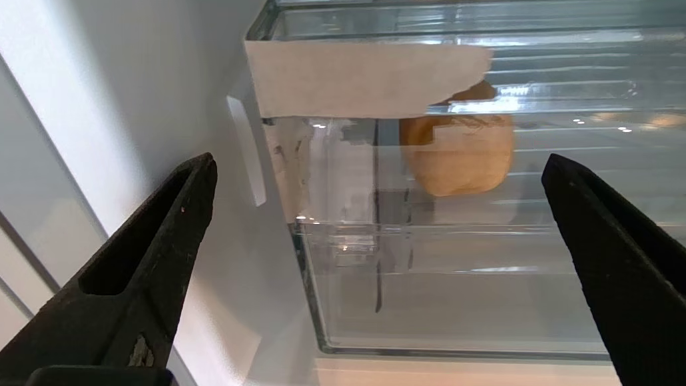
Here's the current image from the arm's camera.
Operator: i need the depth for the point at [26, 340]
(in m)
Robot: 0.067
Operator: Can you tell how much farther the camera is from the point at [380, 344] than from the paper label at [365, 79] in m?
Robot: 0.078
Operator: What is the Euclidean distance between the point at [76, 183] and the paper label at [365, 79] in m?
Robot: 0.079
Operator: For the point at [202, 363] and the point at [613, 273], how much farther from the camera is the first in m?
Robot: 0.080
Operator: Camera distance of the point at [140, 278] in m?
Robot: 0.079
